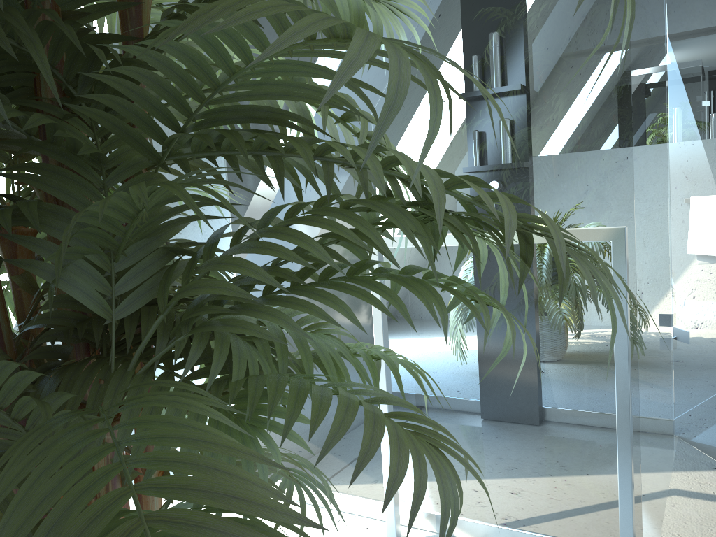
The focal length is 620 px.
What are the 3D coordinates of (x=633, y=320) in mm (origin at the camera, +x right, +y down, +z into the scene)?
(642, 122, 1446)

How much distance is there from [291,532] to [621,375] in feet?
3.48

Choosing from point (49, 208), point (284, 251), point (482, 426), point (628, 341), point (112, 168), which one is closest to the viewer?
point (284, 251)

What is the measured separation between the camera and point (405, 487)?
5.95ft

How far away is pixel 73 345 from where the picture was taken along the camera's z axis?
0.58m

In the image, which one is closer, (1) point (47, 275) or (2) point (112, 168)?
(1) point (47, 275)

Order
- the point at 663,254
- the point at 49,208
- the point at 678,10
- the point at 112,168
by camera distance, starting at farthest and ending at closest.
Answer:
the point at 663,254 → the point at 678,10 → the point at 112,168 → the point at 49,208

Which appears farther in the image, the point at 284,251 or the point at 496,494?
the point at 496,494

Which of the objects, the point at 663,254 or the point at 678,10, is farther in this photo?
the point at 663,254

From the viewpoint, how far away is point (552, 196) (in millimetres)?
1506

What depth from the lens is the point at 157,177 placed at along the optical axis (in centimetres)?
57

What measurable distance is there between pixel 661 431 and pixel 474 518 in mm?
1075

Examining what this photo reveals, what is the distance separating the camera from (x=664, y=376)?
235 cm

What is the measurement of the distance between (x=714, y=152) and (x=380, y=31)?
1.62 m

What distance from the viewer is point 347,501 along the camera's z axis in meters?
1.92

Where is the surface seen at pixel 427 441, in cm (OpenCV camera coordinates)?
(5, 12, 44)

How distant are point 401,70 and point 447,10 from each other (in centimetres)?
146

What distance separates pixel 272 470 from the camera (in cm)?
68

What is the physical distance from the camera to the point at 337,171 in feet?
5.93

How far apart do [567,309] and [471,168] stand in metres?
0.43

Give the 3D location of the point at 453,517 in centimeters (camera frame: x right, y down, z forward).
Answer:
(6, 16, 40)

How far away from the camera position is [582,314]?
150 centimetres

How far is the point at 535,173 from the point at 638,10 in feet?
3.84
